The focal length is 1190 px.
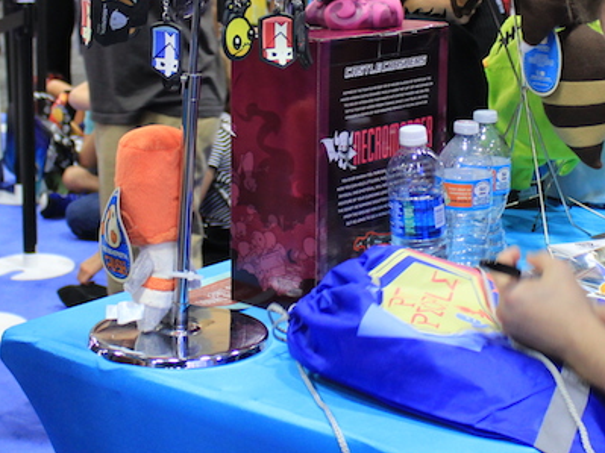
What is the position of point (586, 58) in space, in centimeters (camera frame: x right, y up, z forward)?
(47, 28, 193)

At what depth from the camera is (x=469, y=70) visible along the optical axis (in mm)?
1977

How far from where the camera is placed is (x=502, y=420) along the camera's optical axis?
4.06 ft

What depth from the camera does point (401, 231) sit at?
1668mm

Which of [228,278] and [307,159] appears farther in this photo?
[228,278]

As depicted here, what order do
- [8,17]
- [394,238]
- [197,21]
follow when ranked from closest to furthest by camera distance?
[197,21] < [394,238] < [8,17]

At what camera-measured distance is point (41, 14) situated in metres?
5.54

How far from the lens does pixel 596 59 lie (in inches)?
76.1

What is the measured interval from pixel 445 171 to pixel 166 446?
0.55m

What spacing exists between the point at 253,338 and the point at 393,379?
261 millimetres

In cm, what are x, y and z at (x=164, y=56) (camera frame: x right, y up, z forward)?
(-17, 21, 144)

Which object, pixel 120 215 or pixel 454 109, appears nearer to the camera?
pixel 120 215

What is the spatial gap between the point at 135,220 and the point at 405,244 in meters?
0.38

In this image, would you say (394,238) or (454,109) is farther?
(454,109)

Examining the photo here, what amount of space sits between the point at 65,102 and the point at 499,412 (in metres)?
4.27

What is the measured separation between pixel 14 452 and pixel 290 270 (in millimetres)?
1789

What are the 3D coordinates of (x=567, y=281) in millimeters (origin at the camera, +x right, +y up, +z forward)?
(283, -58, 1270)

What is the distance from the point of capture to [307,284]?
161 centimetres

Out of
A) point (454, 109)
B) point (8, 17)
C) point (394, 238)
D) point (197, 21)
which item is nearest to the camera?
point (197, 21)

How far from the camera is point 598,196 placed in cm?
215

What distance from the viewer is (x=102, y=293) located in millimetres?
2889

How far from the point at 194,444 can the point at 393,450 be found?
28 centimetres

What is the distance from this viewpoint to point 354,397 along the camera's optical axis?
1.35 m
